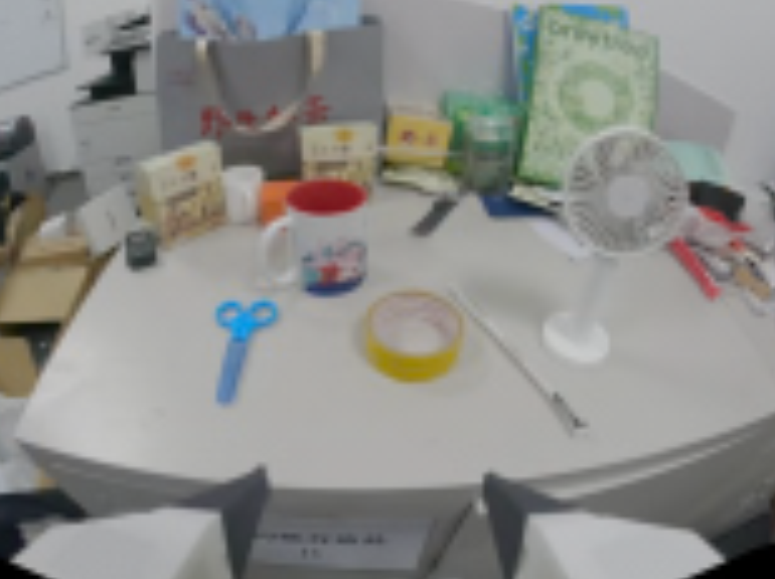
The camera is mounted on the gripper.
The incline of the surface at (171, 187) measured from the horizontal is 90°.
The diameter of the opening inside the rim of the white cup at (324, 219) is 7.3 cm.
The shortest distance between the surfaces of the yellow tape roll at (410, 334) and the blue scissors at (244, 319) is 9.2 cm.
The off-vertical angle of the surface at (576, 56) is 24°.
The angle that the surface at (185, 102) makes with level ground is 88°.
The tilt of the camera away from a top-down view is 51°.
